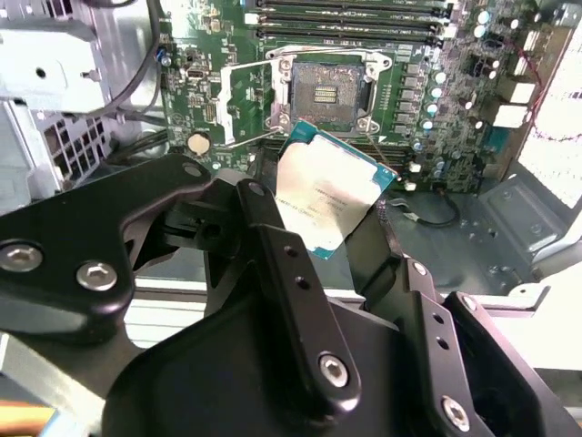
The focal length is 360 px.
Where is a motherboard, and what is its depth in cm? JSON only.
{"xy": [421, 82], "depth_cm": 30.0}
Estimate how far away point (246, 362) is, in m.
0.064
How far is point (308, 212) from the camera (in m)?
0.151
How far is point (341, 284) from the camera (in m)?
0.249
